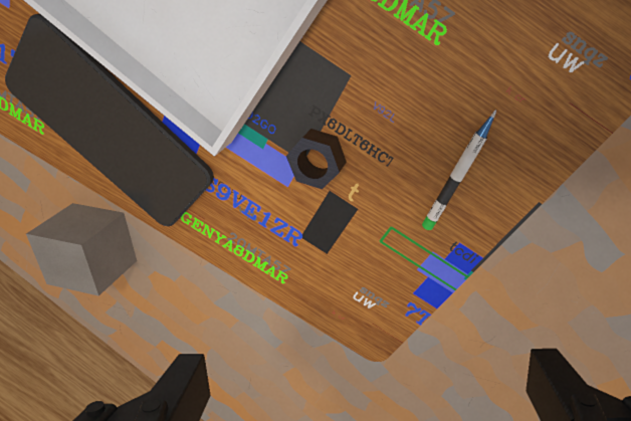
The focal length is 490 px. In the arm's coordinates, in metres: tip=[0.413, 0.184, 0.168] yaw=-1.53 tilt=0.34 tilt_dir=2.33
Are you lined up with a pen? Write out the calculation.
Pen: pixel (458, 174)
Where the gripper would land: (439, 152)
Gap right in the picture: about 0.014 m
Gap up in the picture: about -0.011 m
Picture right, in the arm's axes = (cos(yaw), sin(yaw)) = (cos(-1.53), sin(-1.53)) = (0.041, -0.999)
Picture up, in the arm's axes = (-sin(yaw), cos(yaw)) = (0.999, 0.041)
Move = gap right * picture right + gap up * picture up = 0.014 * (0.041, -0.999) + (-0.011) * (0.999, 0.041) = (-0.010, -0.014) m
Target = tip + move = (0.413, 0.184) + (-0.010, -0.014) = (0.403, 0.170) m
Length of the move = sqrt((-0.010)^2 + (-0.014)^2) = 0.017 m
Lined up (within 0.02 m)? 0.017 < 0.02, so yes
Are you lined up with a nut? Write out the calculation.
Nut: pixel (307, 168)
Where the gripper would land: (439, 152)
Gap right in the picture: about -0.087 m
Gap up in the picture: about -0.016 m
Picture right, in the arm's axes = (cos(yaw), sin(yaw)) = (cos(-1.53), sin(-1.53)) = (0.041, -0.999)
Picture up, in the arm's axes = (-sin(yaw), cos(yaw)) = (0.999, 0.041)
Move = gap right * picture right + gap up * picture up = -0.087 * (0.041, -0.999) + (-0.016) * (0.999, 0.041) = (-0.020, 0.086) m
Target = tip + move = (0.413, 0.184) + (-0.020, 0.086) = (0.393, 0.270) m
Length of the move = sqrt((-0.020)^2 + 0.086^2) = 0.088 m
Lined up (within 0.02 m)? 0.088 >= 0.02, so no
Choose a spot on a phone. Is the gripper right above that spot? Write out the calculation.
Phone: pixel (106, 123)
Where the gripper would land: (439, 152)
Gap right in the picture: about -0.239 m
Gap up in the picture: about 0.004 m
Picture right, in the arm's axes = (cos(yaw), sin(yaw)) = (cos(-1.53), sin(-1.53)) = (0.041, -0.999)
Picture up, in the arm's axes = (-sin(yaw), cos(yaw)) = (0.999, 0.041)
Move = gap right * picture right + gap up * picture up = -0.239 * (0.041, -0.999) + 0.004 * (0.999, 0.041) = (-0.006, 0.239) m
Target = tip + move = (0.413, 0.184) + (-0.006, 0.239) = (0.407, 0.423) m
Length of the move = sqrt((-0.006)^2 + 0.239^2) = 0.239 m
Lined up (within 0.02 m)? 0.239 >= 0.02, so no
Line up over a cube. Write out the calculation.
Cube: pixel (82, 248)
Where the gripper would land: (439, 152)
Gap right in the picture: about -0.258 m
Gap up in the picture: about -0.082 m
Picture right, in the arm's axes = (cos(yaw), sin(yaw)) = (cos(-1.53), sin(-1.53)) = (0.041, -0.999)
Picture up, in the arm's axes = (-sin(yaw), cos(yaw)) = (0.999, 0.041)
Move = gap right * picture right + gap up * picture up = -0.258 * (0.041, -0.999) + (-0.082) * (0.999, 0.041) = (-0.092, 0.254) m
Target = tip + move = (0.413, 0.184) + (-0.092, 0.254) = (0.321, 0.438) m
Length of the move = sqrt((-0.092)^2 + 0.254^2) = 0.270 m
Lined up before moving (within 0.02 m)? 0.270 >= 0.02, so no
